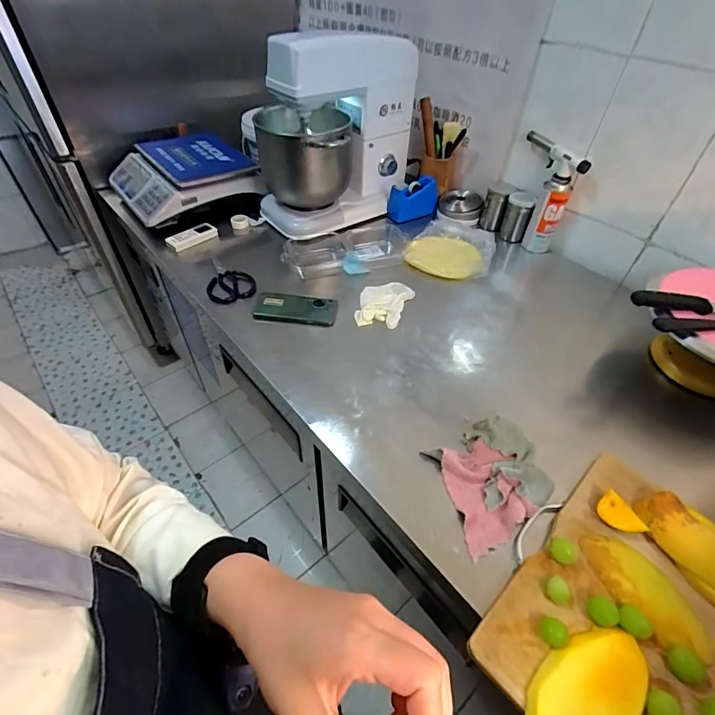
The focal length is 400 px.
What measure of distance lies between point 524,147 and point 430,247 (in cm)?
31.0

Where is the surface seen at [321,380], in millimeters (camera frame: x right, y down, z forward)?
(-63, 41, 706)

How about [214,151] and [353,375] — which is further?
[214,151]

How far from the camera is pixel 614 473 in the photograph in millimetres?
582

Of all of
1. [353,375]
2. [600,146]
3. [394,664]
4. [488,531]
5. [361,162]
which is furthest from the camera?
[361,162]

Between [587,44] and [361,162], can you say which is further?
[361,162]

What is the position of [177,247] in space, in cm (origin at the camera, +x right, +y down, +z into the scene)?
(-43.8, -26.6, 98.0)

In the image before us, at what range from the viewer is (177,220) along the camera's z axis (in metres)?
0.99

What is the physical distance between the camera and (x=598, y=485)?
57.4cm

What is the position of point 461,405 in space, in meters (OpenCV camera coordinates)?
(0.176, 0.082, 0.683)

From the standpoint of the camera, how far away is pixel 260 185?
41.60 inches

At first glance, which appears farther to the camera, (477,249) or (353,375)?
(477,249)

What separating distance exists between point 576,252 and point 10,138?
219.6 cm

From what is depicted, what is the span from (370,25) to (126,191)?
2.586 feet

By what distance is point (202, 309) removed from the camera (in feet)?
2.83

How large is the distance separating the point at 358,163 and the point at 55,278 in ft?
5.94

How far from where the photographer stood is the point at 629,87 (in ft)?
2.57

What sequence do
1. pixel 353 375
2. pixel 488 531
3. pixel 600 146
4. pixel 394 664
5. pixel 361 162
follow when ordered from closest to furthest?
pixel 394 664 < pixel 488 531 < pixel 353 375 < pixel 600 146 < pixel 361 162

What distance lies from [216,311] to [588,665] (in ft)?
2.61

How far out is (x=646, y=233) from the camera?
0.86 metres

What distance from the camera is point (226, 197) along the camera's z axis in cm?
102.0

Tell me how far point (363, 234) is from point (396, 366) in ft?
1.48

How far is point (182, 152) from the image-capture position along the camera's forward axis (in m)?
1.08
